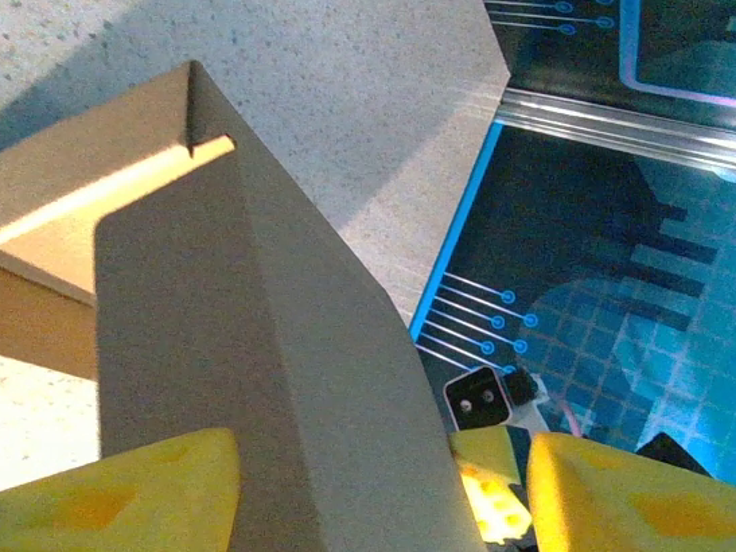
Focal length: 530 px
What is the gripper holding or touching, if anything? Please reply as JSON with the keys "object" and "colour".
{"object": "cardboard box", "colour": "brown"}
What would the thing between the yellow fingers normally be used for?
Packing or storing things
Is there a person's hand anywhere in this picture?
No
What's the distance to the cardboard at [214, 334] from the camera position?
Close to 132 mm.
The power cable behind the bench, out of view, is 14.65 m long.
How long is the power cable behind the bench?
14.65 m
